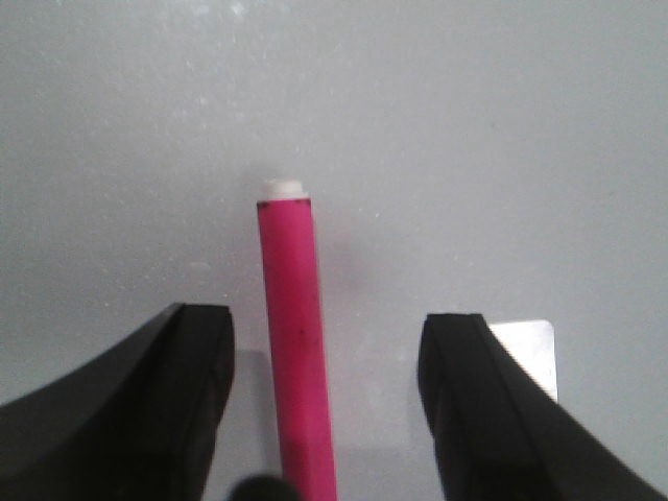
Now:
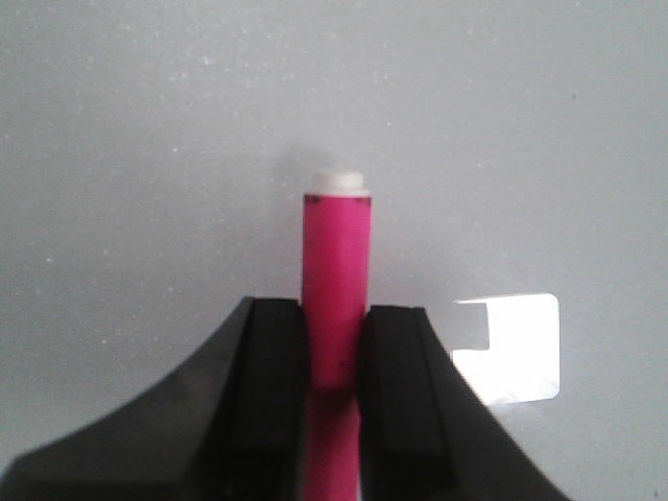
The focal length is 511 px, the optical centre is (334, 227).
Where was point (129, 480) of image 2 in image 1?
on the gripper
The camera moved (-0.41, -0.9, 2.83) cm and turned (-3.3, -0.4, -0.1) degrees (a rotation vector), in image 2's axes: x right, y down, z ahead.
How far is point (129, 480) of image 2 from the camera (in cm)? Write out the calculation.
In image 1: it moves with the camera, so can't triangulate
Depth by eye ≈ 6.1 cm
